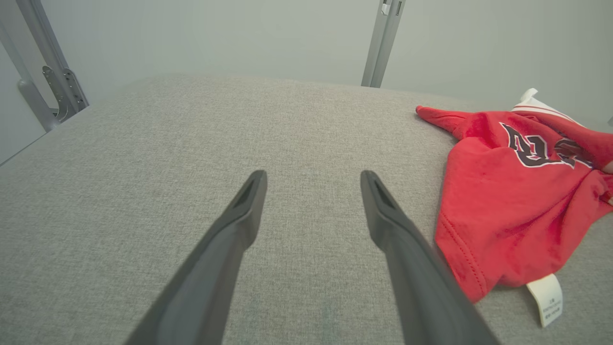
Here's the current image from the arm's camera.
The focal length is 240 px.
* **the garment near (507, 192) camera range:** 8.3 inches.
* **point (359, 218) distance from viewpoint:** 7.9 inches.
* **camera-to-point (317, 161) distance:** 9.8 inches.
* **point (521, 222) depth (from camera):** 7.2 inches.
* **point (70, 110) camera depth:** 30.2 inches.
